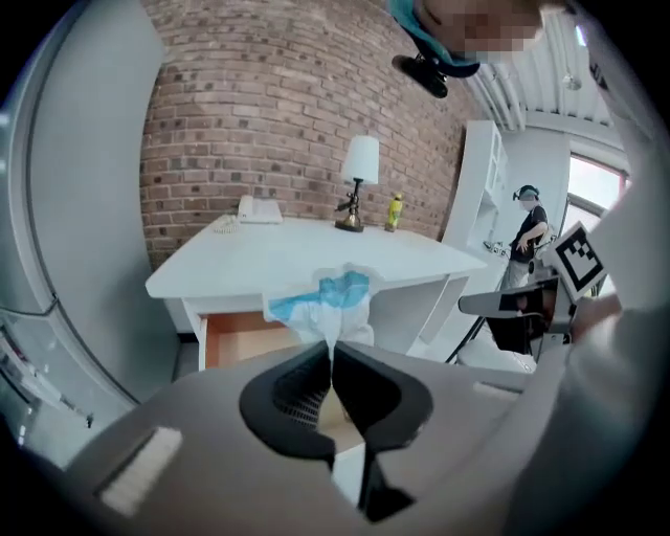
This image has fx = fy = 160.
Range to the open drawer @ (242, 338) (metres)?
Around 0.357 metres
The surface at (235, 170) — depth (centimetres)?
Around 55.5 centimetres
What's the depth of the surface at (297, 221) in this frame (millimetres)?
Around 677 millimetres
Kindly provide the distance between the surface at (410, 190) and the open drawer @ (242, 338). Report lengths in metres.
Around 1.271 metres
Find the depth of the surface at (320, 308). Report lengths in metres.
Around 0.107 metres
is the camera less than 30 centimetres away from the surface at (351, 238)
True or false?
False
